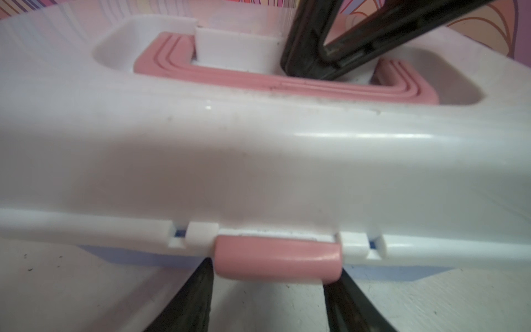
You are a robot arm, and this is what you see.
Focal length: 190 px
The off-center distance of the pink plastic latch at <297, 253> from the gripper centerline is 1.1 centimeters to the right.
